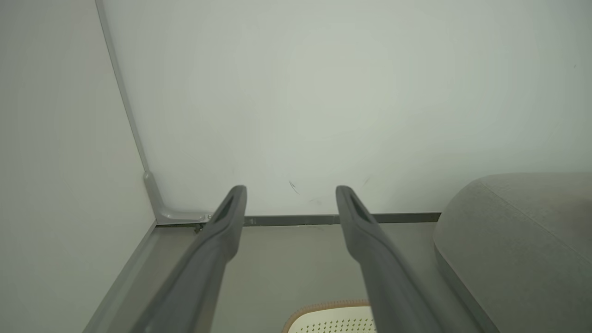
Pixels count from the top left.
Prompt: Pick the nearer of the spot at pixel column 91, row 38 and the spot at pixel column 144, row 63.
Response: the spot at pixel column 91, row 38

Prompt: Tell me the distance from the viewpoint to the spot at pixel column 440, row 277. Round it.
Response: 71 centimeters

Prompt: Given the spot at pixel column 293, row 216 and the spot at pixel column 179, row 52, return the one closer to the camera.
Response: the spot at pixel column 179, row 52

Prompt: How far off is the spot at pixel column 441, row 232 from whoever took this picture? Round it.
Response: 65 centimeters

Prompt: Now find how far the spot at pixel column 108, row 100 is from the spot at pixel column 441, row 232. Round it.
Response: 102 centimeters

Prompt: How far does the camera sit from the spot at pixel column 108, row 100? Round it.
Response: 60 centimeters

